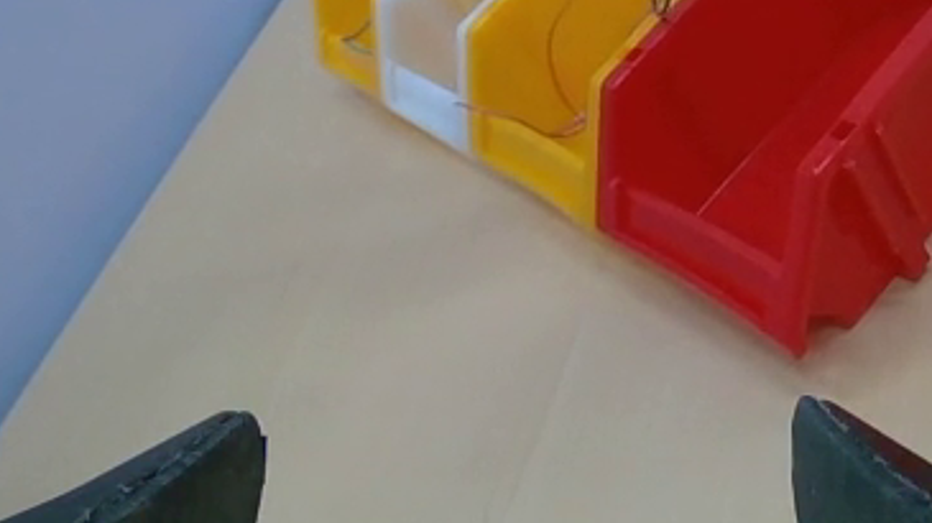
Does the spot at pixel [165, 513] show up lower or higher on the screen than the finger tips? lower
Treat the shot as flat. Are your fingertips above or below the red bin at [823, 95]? below
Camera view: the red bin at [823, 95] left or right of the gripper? right
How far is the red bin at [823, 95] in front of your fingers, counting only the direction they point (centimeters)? 27.1 cm
